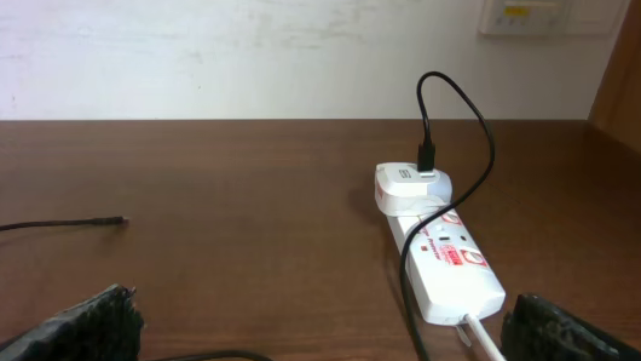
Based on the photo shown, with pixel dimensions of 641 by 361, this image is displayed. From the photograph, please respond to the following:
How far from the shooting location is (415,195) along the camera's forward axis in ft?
1.19

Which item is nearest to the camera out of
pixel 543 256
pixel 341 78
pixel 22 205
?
pixel 543 256

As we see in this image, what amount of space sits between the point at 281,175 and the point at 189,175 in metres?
0.11

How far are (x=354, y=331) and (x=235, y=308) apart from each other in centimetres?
9.3

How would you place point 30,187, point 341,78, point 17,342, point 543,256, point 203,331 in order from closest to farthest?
point 17,342
point 203,331
point 543,256
point 30,187
point 341,78

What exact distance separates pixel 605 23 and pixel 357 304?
0.59 m

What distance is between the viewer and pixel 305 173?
1.582 feet

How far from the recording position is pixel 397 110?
0.63 m

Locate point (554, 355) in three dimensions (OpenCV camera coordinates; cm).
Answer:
(4.6, 3.5, 7.8)

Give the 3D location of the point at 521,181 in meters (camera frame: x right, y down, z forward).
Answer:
(0.254, 0.001, 0.490)

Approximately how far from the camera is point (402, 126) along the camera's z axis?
619mm

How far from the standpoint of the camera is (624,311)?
0.32 meters

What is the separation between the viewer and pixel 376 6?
1.785 feet

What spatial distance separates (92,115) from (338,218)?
42.4 cm

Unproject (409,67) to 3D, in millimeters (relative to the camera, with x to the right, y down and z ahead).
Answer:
(137, -174, 596)

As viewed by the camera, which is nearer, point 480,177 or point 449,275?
point 449,275

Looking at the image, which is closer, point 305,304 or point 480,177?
point 305,304

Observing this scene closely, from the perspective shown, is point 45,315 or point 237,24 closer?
point 45,315

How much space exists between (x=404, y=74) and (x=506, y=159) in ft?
0.64

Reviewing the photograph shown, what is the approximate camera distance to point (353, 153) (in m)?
0.54

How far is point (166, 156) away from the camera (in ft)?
1.65

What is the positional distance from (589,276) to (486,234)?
0.303 ft

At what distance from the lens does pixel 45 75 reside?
54.9 centimetres
